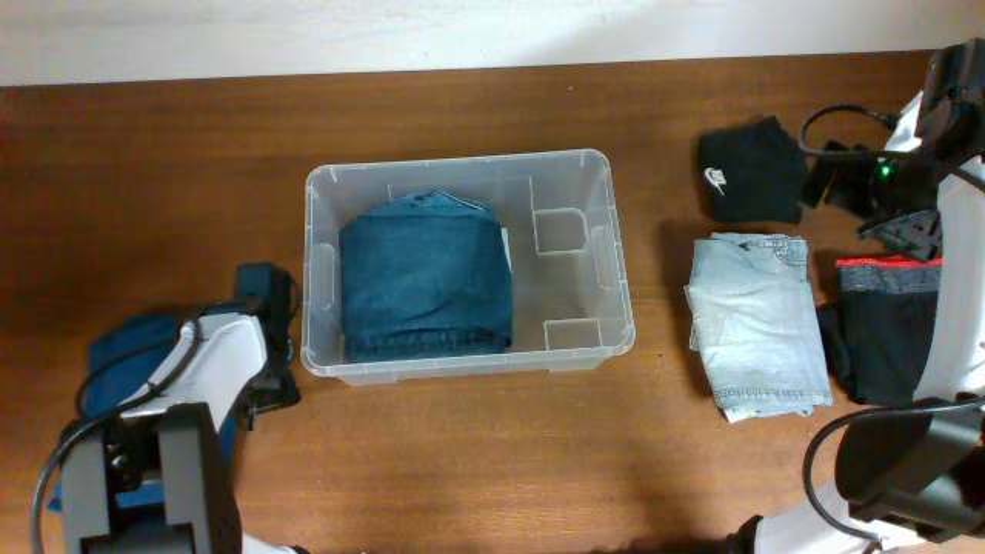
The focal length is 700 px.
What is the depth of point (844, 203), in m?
0.662
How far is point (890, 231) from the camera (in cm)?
66.0
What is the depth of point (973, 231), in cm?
47.2
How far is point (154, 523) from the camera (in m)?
0.455
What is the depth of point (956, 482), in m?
0.464
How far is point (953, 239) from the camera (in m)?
0.494
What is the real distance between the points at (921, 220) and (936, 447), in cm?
31.2
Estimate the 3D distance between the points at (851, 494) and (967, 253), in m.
0.183
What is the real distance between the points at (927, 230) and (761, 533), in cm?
32.8
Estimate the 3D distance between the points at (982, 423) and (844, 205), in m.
0.271
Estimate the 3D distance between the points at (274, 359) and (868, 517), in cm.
55.0
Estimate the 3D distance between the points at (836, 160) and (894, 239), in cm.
9.3
